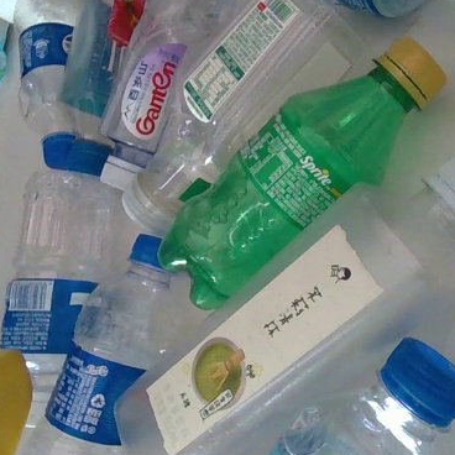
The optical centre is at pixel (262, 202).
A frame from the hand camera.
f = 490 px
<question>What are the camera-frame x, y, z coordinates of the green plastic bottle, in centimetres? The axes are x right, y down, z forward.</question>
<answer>(2.9, -2.7, 21.0)</answer>
